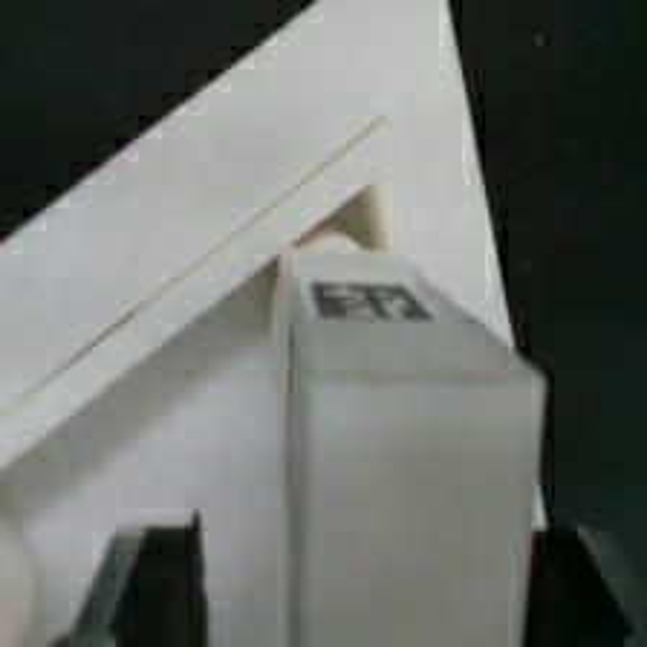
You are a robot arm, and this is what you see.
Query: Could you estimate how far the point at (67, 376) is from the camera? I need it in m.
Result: Roughly 0.110 meters.
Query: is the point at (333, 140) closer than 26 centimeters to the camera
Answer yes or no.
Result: Yes.
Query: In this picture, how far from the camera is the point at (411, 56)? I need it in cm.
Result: Roughly 11.4 centimeters.
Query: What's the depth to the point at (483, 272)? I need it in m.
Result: Roughly 0.123 meters.
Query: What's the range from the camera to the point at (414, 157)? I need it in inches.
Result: Roughly 4.6 inches.
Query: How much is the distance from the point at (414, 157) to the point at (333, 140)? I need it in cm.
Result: Roughly 2.1 centimeters.
